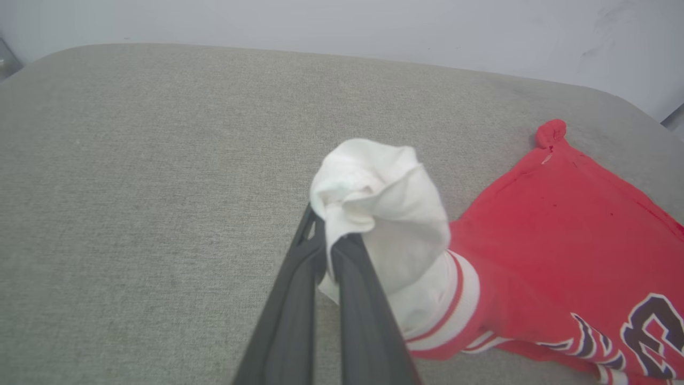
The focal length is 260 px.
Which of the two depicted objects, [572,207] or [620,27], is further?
[620,27]

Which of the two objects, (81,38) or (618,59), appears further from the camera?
(618,59)

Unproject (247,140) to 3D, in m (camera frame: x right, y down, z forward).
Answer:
(-0.091, -0.041, 0.257)

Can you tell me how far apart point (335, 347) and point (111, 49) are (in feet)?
1.682

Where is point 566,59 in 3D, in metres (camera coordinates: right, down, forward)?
(0.601, -0.326, 0.669)

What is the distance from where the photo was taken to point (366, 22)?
570 mm

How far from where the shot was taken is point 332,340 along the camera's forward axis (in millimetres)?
164

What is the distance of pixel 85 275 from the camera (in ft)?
0.539

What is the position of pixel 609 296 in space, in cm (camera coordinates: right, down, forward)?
(21.3, 9.1, 19.4)

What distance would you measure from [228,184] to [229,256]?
6.4 cm

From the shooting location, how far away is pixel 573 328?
161 mm

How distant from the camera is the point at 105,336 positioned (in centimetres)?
14.7

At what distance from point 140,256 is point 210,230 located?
1.86 inches

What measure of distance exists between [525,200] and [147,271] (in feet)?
1.047

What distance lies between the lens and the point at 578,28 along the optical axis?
0.609 meters

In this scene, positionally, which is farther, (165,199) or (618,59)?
(618,59)

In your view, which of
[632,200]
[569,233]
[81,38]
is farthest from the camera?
[81,38]

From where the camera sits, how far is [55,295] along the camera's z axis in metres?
0.154

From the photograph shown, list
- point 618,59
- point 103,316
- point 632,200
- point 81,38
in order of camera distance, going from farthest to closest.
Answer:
point 618,59 → point 81,38 → point 632,200 → point 103,316

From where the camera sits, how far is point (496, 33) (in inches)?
23.99

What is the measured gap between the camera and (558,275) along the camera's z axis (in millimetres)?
202

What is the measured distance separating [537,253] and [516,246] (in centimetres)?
1.9

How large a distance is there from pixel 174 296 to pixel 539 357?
25.1cm
